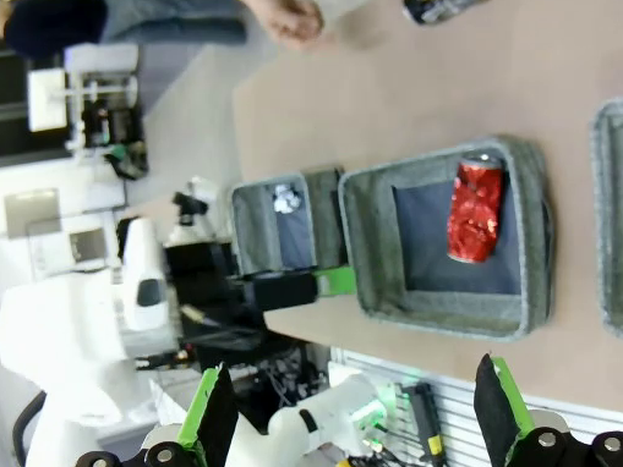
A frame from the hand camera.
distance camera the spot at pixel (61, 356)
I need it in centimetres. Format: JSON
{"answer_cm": 33.9}
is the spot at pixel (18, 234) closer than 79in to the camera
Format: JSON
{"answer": false}
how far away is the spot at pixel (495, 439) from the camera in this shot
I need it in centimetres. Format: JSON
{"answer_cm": 11.2}
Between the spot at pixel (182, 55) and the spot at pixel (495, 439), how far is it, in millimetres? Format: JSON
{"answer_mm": 4060}
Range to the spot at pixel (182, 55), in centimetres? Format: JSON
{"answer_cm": 364.3}
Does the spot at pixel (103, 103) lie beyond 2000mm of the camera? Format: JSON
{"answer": true}
